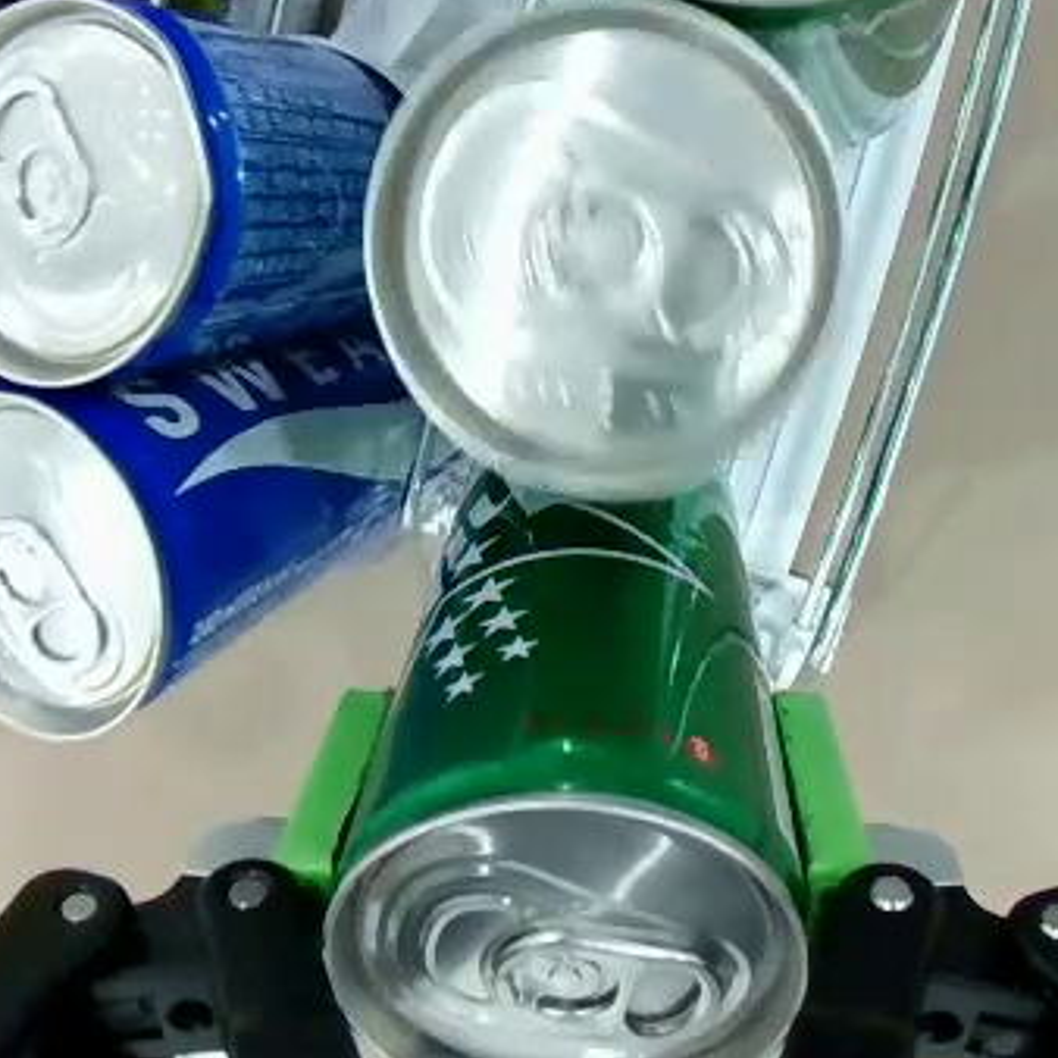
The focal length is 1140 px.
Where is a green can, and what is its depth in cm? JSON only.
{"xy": [568, 934], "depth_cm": 10.4}
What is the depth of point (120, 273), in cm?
13.5
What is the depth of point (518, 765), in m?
0.10
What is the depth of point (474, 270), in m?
0.13
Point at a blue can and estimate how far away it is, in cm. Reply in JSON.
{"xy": [142, 176], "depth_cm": 13.2}
